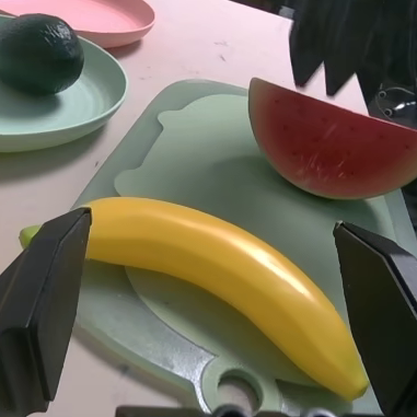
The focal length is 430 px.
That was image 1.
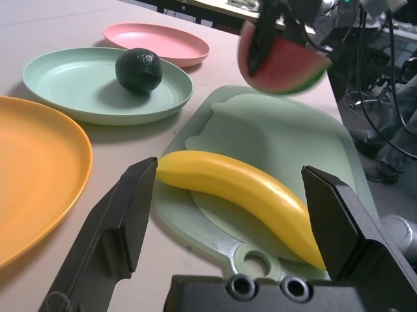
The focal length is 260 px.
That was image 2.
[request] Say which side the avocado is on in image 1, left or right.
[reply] Left.
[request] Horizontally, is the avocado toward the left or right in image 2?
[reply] Left.
